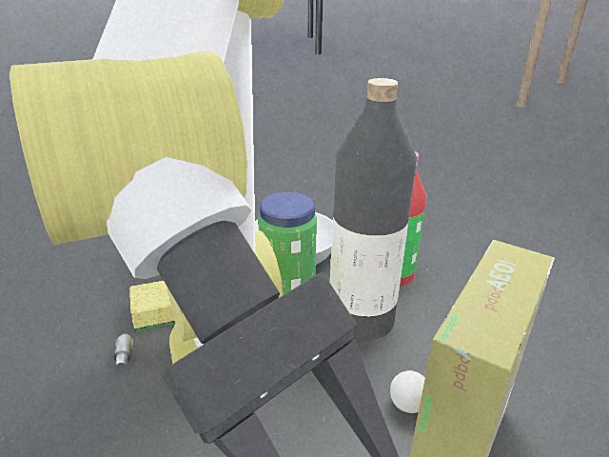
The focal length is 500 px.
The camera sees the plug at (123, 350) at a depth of 58 cm.
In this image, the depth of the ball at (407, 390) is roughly 51 cm.
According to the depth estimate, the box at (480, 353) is 33 cm from the camera.
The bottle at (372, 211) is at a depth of 53 cm.
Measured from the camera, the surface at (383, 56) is 207 cm away.
